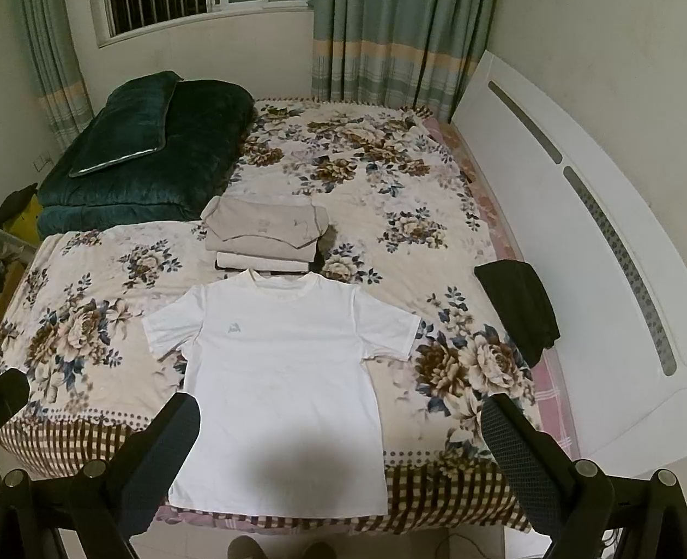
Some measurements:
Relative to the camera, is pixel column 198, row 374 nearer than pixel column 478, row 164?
yes

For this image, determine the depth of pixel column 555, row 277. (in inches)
35.2 in

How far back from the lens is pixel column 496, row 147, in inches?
50.0 in

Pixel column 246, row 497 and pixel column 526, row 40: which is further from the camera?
pixel column 526, row 40

